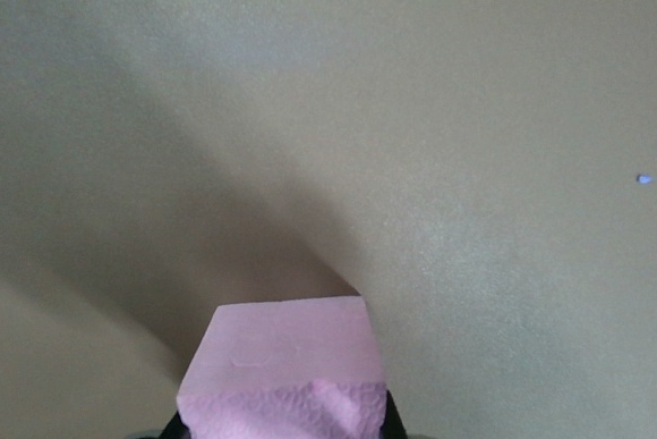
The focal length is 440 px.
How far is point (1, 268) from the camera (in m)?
0.172
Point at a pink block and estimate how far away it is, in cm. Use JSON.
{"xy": [282, 395], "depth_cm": 12.6}
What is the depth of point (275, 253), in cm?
17.4
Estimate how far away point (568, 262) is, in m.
0.180
